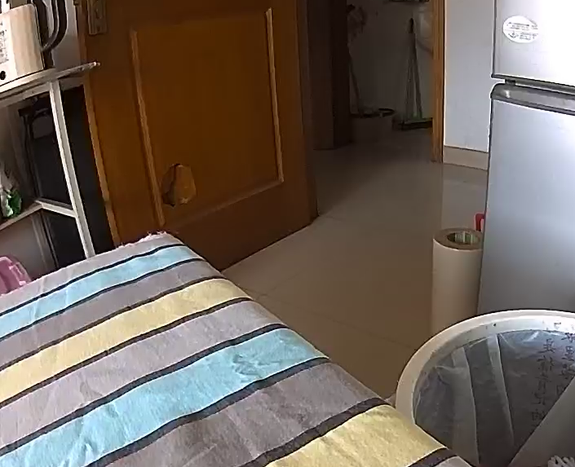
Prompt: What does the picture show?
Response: It shows a room indoors with a striped cloth in front, a wooden door behind it, and a fridge and a lined bin on the right.

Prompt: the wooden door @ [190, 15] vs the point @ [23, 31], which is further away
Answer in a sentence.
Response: Between the wooden door @ [190, 15] and the point @ [23, 31], the object deeper in the scene is the wooden door.

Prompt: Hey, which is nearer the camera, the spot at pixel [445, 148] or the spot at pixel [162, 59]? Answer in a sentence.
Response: In the depth comparison of the spot at pixel [445, 148] and the spot at pixel [162, 59], the closer one is the spot at pixel [162, 59].

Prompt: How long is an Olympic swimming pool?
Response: 50 metres

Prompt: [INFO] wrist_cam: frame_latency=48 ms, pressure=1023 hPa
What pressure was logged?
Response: 1023 hPa

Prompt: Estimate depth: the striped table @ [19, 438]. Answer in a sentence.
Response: Looking through the camera, the striped table @ [19, 438] is about 0.259 m away.

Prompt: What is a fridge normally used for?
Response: It keeps food and drinks cold so they stay fresh.

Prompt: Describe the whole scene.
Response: A surface covered with a striped cloth fills the lower left of an indoor room with a shiny tiled floor. Behind it is an open brown wooden door, with a metal shelf on the left and a doorway leading to a dim area beyond. On the right are a silver fridge, a pale roll standing upright and a round bin with a liner.

